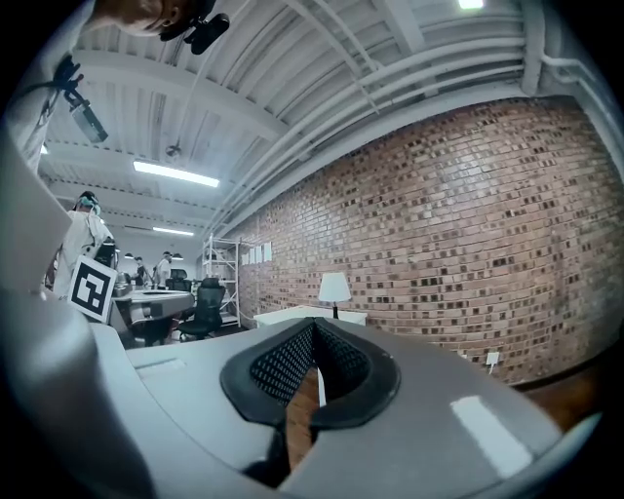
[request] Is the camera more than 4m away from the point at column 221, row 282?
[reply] No.
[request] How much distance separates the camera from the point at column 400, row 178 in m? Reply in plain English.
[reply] The depth at the point at column 400, row 178 is 1.09m.
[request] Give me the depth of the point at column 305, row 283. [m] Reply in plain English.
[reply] The photo places the point at column 305, row 283 at a depth of 1.66m.
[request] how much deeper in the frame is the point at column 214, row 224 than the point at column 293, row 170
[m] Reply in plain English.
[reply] The depth of the point at column 214, row 224 exceeds that of the point at column 293, row 170 by 1.68m.
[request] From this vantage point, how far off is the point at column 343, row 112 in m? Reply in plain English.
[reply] The distance between the lens and the point at column 343, row 112 is 1.09m.
